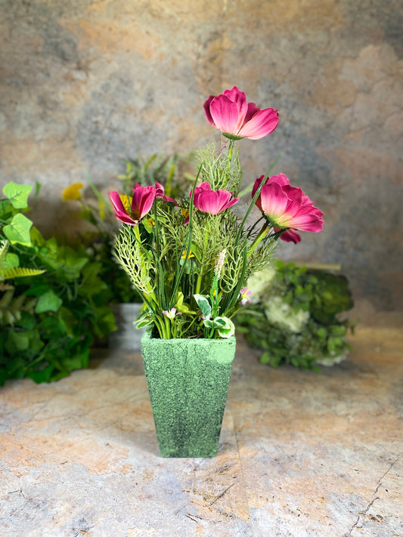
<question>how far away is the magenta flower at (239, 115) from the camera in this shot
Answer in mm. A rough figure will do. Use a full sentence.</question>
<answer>The distance from the camera to the magenta flower at (239, 115) is 671 mm.</answer>
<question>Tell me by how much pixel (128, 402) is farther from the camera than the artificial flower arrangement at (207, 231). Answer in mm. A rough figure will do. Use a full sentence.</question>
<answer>The depth offset of pixel (128, 402) relative to the artificial flower arrangement at (207, 231) is 206 mm.</answer>
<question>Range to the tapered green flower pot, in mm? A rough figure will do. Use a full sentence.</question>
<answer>In this image, the depth of the tapered green flower pot is roughly 722 mm.</answer>
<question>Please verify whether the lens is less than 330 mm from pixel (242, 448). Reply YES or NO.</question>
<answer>NO</answer>
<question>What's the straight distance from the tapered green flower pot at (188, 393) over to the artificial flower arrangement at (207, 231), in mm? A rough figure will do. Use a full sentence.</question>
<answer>The 3D distance between the tapered green flower pot at (188, 393) and the artificial flower arrangement at (207, 231) comes to 175 mm.</answer>
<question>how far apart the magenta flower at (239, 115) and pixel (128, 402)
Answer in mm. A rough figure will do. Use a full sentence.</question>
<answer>distance from the magenta flower at (239, 115) to pixel (128, 402) is roughly 425 mm</answer>
